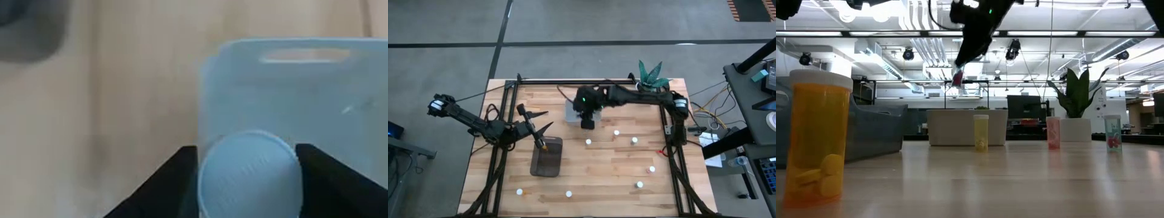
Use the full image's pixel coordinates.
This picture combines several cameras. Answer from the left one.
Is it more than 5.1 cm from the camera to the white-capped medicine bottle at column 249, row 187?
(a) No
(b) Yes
(b)

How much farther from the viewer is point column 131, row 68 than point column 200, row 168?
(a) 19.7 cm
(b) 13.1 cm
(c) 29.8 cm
(a)

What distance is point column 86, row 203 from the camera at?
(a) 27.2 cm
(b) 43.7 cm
(a)

